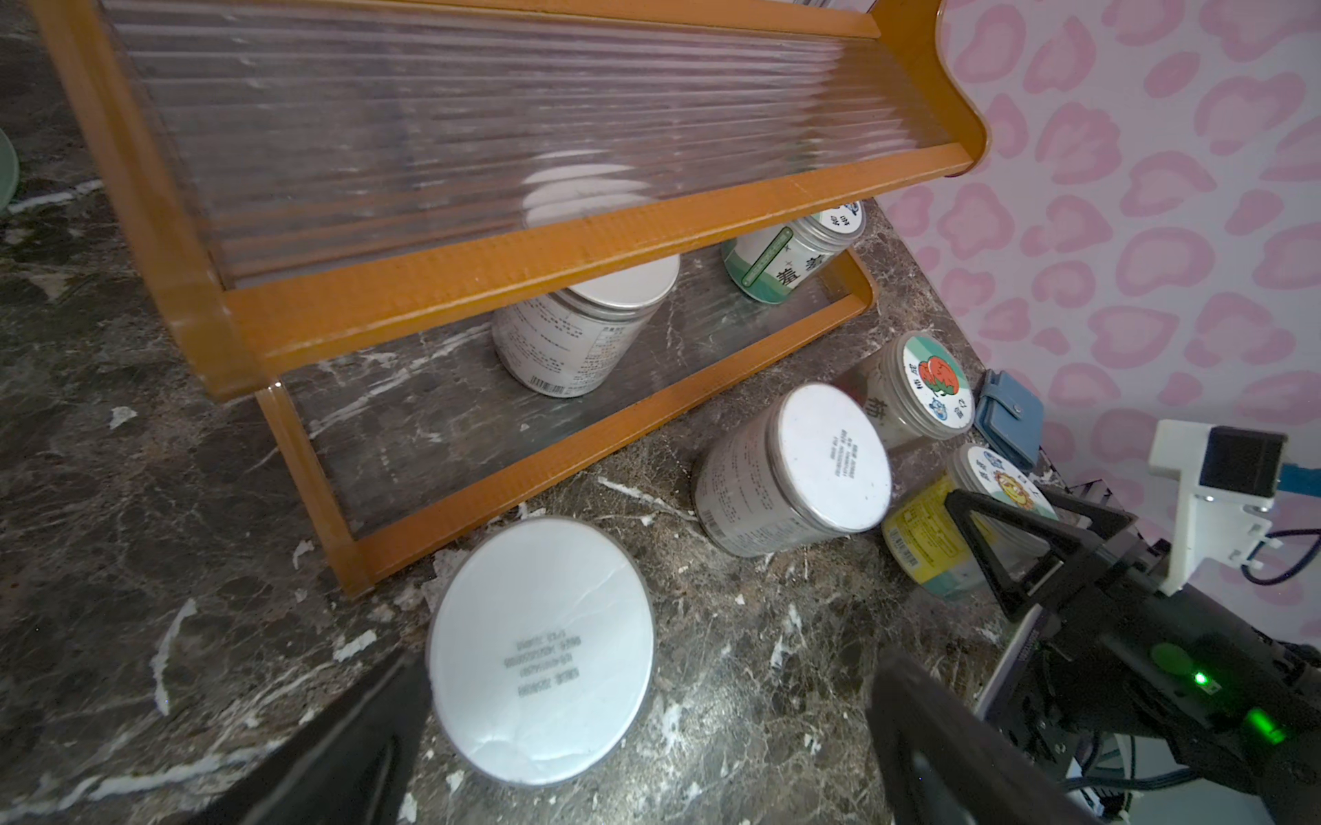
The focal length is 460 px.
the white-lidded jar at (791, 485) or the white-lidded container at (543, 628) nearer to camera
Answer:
The white-lidded container
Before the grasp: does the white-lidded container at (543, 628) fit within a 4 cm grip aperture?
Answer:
No
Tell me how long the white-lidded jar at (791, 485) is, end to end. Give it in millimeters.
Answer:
About 123 mm
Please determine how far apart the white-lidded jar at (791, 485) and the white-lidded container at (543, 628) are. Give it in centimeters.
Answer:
About 14.6 cm
